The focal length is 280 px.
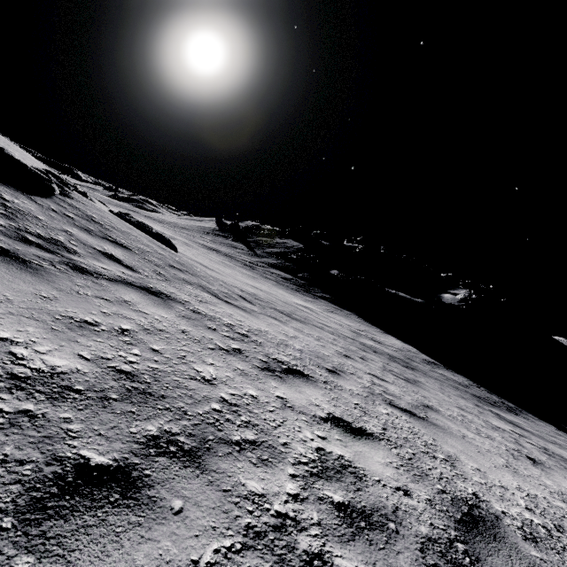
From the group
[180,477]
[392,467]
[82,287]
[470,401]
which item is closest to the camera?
[180,477]

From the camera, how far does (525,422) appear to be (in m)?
13.6

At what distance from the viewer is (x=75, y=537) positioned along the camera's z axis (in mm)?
917

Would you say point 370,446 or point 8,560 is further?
point 370,446

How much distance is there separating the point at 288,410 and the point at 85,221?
5328 mm

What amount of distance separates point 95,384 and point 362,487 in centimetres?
185

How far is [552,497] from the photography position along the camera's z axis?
3.87 metres

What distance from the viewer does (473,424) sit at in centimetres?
657

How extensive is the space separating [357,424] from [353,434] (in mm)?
338

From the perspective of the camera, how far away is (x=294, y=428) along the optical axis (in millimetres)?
2283

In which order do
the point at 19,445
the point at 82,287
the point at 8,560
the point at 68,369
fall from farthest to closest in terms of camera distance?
the point at 82,287 > the point at 68,369 > the point at 19,445 > the point at 8,560

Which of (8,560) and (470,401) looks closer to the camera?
(8,560)

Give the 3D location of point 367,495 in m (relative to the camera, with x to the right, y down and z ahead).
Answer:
(0.56, 1.41, 1.88)

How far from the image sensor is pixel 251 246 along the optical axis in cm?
4562

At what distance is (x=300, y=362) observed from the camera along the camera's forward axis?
4359 mm

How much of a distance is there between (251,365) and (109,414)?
1792 millimetres

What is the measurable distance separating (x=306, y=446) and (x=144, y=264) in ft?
14.7

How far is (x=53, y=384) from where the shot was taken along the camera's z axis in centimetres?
145

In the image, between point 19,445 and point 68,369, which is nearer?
point 19,445

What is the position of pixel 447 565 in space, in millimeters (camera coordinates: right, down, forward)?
(935, 1606, 1613)

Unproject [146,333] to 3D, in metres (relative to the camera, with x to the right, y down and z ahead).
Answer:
(-1.24, 0.45, 2.57)

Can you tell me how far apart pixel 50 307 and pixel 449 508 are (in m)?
3.47

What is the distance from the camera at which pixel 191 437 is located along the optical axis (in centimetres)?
160
